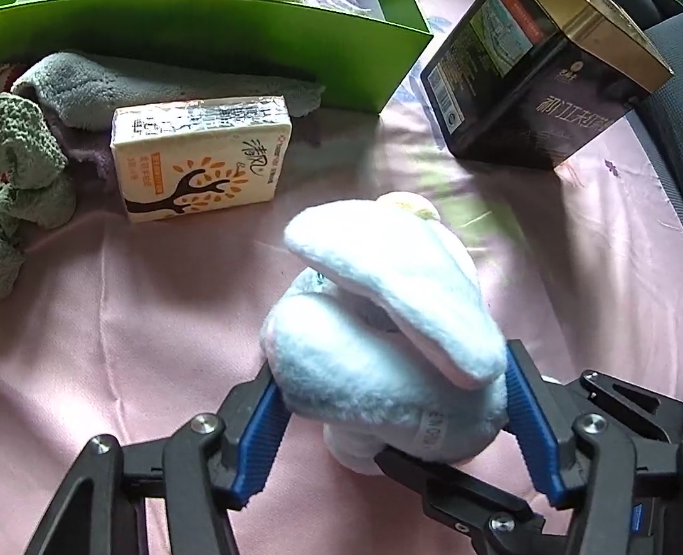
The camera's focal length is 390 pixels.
Q: How much distance separates the camera from the surface at 96,370 (millimetres)?
A: 133
Q: What depth would a depth sensor at the camera report for the surface at 660,80 (millimetres)?
A: 176
Q: Checking: how far is the grey towel at pixel 152,86 from my camera right now (millimetres)? (Use "N/A" if it's out of view.)
A: 142
Q: At which pixel can you see the open green box, and how far away, in millimetres? (Use "N/A" if it's out of view.)
A: 195,23, 146 mm
Q: Give a pixel on a pink bed sheet, and its distance along the optical axis in millimetres. (Use "N/A" if it's out of view.)
A: 120,330, 143 mm
